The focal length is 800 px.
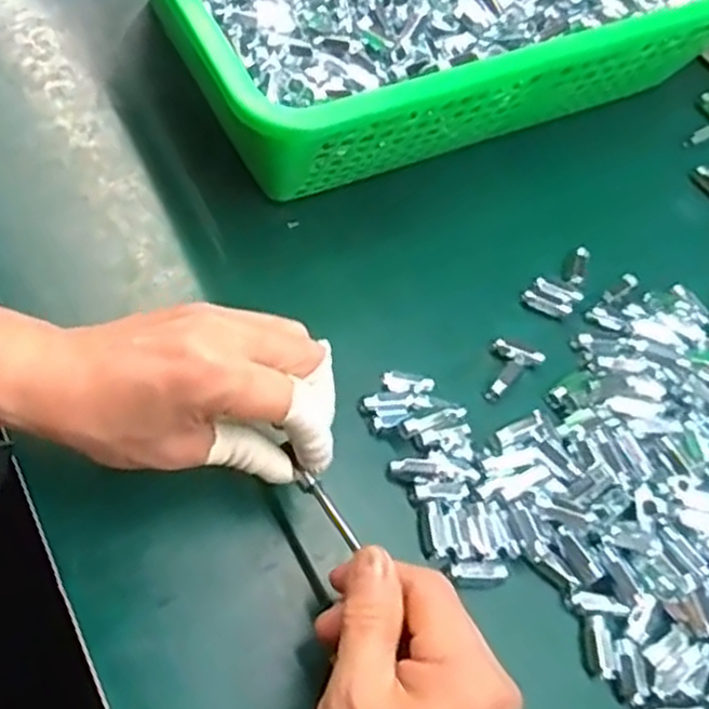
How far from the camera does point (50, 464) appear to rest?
38.6cm

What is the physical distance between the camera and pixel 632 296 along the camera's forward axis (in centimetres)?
51.8

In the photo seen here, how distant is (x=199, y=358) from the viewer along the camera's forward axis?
328mm

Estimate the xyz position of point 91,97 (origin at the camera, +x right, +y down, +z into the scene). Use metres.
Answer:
(-0.181, -0.177, 0.524)

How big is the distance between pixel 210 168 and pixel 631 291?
266 millimetres

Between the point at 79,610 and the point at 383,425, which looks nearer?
the point at 79,610

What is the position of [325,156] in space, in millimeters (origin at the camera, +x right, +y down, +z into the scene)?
(-18, -114, 459)

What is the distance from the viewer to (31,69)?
522mm

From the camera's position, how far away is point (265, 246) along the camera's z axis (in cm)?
49.0

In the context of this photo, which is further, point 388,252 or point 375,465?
point 388,252

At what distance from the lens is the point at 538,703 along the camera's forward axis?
405 mm

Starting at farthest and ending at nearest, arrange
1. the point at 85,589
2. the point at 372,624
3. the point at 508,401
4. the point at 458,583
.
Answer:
the point at 508,401 > the point at 458,583 > the point at 85,589 > the point at 372,624

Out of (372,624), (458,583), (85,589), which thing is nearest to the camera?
(372,624)

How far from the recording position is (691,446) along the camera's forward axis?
0.462m

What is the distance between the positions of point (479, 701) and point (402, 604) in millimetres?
45

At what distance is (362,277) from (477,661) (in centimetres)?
24.1

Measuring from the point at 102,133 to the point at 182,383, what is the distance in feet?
0.862

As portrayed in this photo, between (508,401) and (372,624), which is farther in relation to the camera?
(508,401)

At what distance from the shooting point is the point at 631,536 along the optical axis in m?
0.432

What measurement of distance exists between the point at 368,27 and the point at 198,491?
0.290 metres

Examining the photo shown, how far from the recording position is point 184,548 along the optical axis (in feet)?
1.295

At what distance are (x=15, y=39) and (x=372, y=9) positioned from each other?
254mm

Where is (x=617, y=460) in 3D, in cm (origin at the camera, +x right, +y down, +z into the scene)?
(13.0, 5.4, 45.0)
